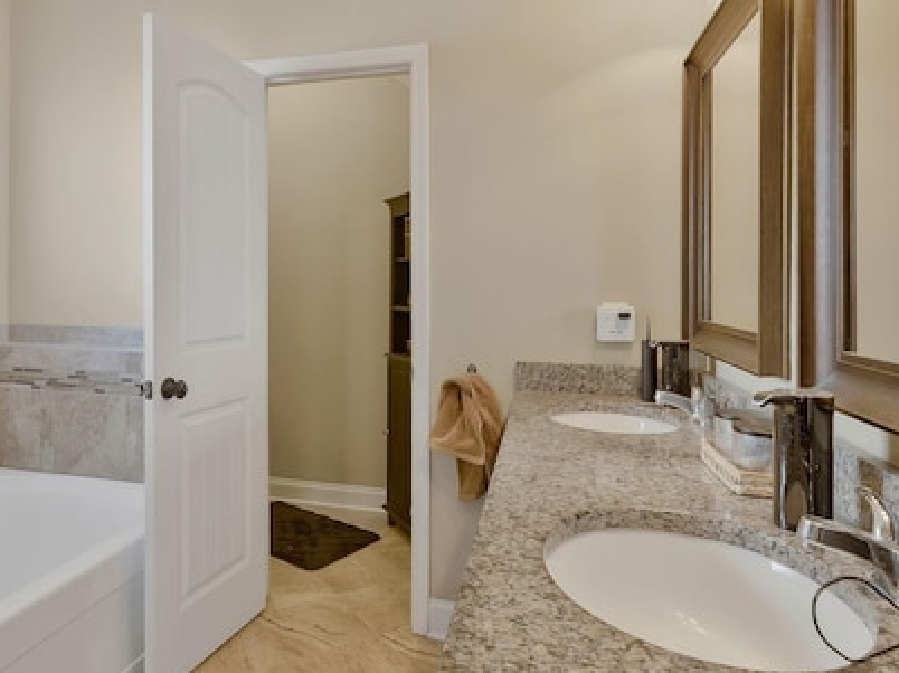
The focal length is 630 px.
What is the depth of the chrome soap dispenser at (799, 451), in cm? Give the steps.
Edges: (772, 389), (794, 531)
Real span ~ 19.2 cm
Span in pixels = sqrt((794 - 772)**2 + (531 - 389)**2) = 144 px
Distance from the camera = focal length * real span / span in pixels = 630 * 19.2 / 144 = 84.0 cm
